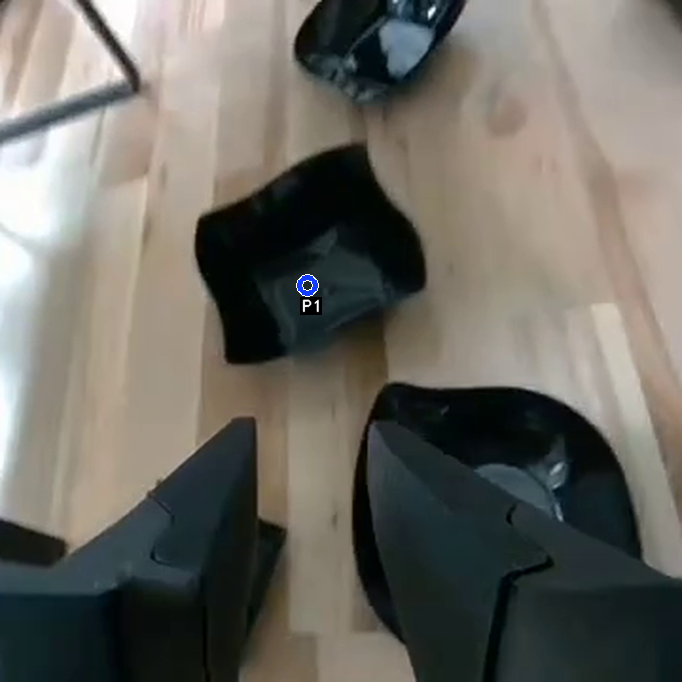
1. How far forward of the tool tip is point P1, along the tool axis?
~7 inches
